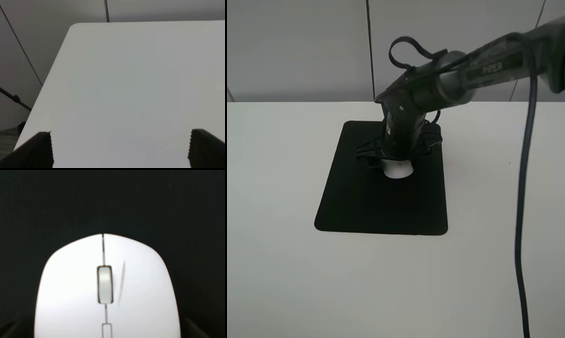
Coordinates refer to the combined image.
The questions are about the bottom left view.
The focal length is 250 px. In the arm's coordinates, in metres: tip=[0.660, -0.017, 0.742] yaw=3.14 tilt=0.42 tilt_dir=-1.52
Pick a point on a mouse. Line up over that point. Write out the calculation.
Mouse: at (106, 309)
Going straight down, the gripper lands at: (100, 330)
Gap right in the picture ≈ 0.002 m
Gap up in the picture ≈ 0.014 m
Picture right, in the arm's axes = (cos(yaw), sin(yaw)) = (cos(3.14), sin(3.14)) = (-1.000, 0.002)
Picture up, in the arm's axes = (-sin(yaw), cos(yaw)) = (-0.002, -1.000)
Move = gap right × picture right + gap up × picture up = 0.002 × (-1.000, 0.002) + 0.014 × (-0.002, -1.000) = (-0.002, -0.014) m
Goal = tip + move = (0.660, -0.017) + (-0.002, -0.014) = (0.658, -0.031) m
Distance to move = √((-0.002)² + (-0.014)²) = 0.014 m
Lined up already (within 0.02 m)? 0.014 < 0.02, so yes
